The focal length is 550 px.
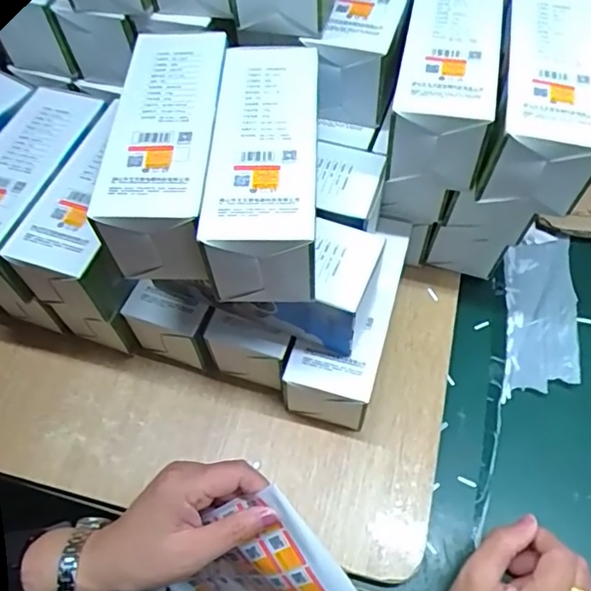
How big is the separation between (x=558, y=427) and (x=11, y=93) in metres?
0.568

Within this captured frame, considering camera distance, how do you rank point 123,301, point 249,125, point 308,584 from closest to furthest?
point 249,125 → point 308,584 → point 123,301

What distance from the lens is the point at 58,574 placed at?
378mm

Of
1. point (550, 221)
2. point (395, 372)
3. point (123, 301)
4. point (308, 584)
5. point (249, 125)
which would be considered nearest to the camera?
point (249, 125)

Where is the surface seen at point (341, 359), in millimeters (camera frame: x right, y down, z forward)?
(36, 50, 431)

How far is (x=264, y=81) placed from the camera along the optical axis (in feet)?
1.259

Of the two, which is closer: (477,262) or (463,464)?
(463,464)

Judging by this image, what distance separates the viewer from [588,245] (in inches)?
22.80

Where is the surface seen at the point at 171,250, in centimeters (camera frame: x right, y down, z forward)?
(-7.9, -2.9, 35.2)

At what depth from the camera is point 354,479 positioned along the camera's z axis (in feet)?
1.479

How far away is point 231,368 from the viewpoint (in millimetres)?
487

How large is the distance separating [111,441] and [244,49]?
33.7 cm

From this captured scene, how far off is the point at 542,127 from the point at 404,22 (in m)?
0.142

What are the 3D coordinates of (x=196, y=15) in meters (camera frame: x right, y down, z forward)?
(-0.075, -0.211, 0.414)

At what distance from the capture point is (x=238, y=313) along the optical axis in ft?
1.473

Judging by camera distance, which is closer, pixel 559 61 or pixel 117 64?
pixel 559 61

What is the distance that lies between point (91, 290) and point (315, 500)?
0.240 metres

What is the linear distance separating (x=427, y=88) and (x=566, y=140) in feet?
0.322

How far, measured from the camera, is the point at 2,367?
50.7 cm

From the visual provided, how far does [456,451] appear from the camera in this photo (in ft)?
1.571

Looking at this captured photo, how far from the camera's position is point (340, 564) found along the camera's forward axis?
41.9 cm

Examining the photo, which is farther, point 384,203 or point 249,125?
point 384,203

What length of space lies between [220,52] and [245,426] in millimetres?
302
